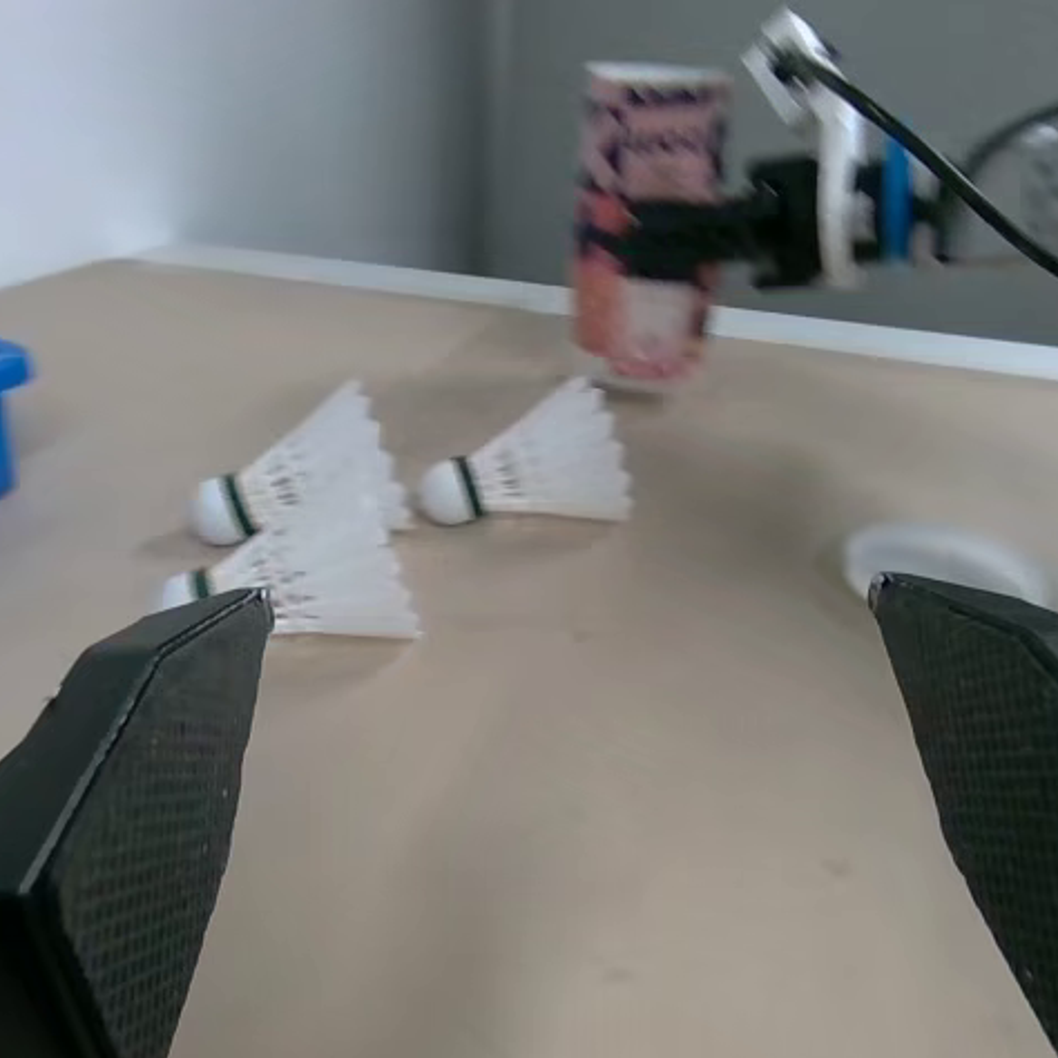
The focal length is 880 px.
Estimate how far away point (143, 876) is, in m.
0.07
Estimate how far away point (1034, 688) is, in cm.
7.2
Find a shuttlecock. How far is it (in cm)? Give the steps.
Location: (333, 451)
Endpoints: (192, 528), (385, 451)
Apparent size = sqrt((385 - 192)**2 + (528 - 451)**2) = 208 px
Real size ~ 7.5 cm
Distance from the camera = focal length * real size / apparent size = 880 * 7.5 / 208 = 31.7 cm
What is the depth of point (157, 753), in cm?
7.1
